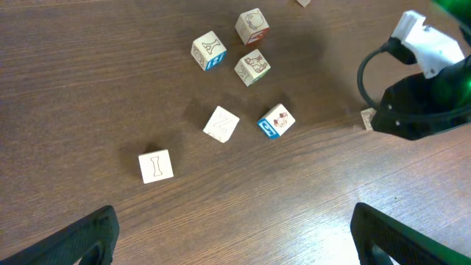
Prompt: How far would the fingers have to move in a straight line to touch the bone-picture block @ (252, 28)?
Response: 274 millimeters

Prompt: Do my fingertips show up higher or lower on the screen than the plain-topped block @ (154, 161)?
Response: lower

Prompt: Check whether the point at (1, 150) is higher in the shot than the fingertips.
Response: yes

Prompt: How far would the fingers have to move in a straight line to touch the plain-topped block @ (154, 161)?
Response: 176 millimeters

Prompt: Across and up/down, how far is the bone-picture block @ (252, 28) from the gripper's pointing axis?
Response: right by 22 millimeters, up by 58 millimeters

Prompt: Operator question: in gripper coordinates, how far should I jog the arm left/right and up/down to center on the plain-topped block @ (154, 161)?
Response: left by 84 millimeters, down by 64 millimeters

